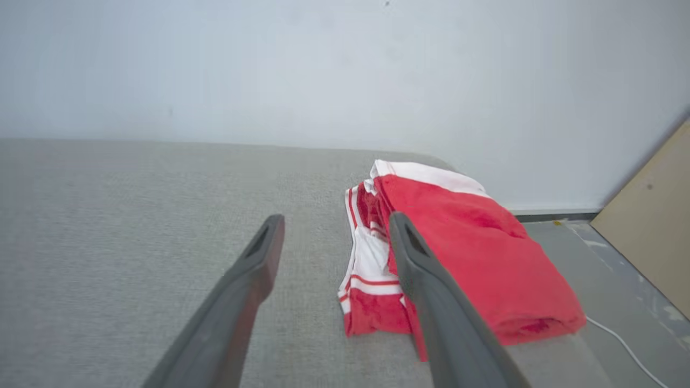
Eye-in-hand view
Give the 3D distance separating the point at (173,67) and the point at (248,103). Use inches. 5
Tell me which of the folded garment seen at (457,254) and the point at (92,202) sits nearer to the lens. folded garment seen at (457,254)
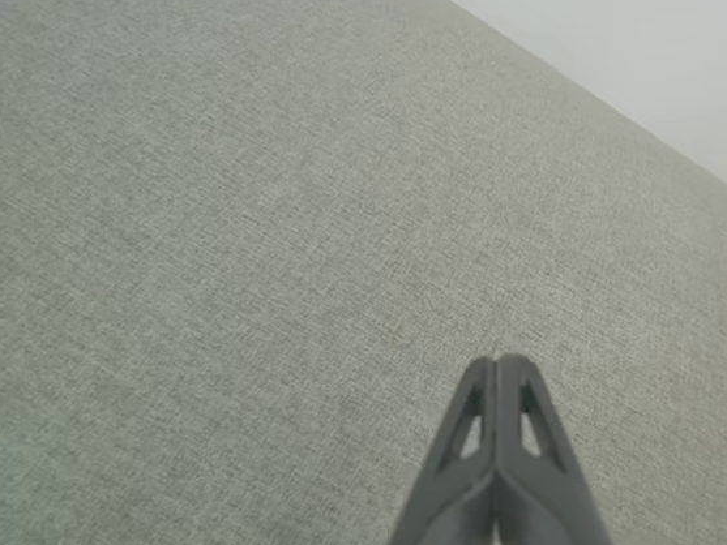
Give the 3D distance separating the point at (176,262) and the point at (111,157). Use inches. 2
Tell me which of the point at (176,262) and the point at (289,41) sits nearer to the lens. point at (176,262)
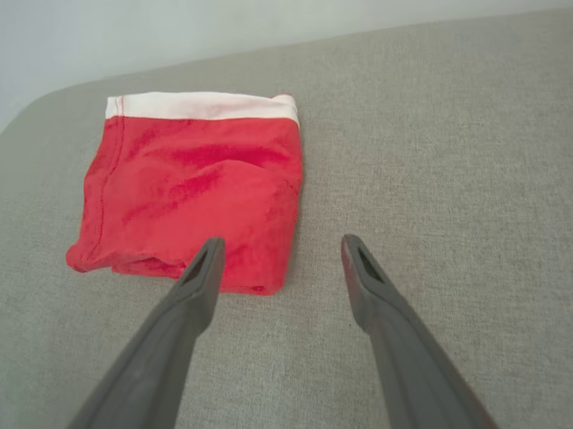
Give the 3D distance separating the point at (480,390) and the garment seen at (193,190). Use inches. 9
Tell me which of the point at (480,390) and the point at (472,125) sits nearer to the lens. point at (480,390)
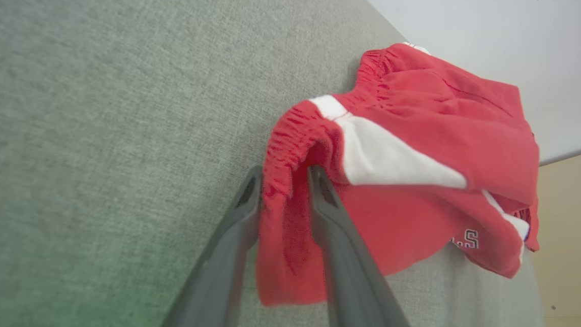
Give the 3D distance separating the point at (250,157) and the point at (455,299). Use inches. 9
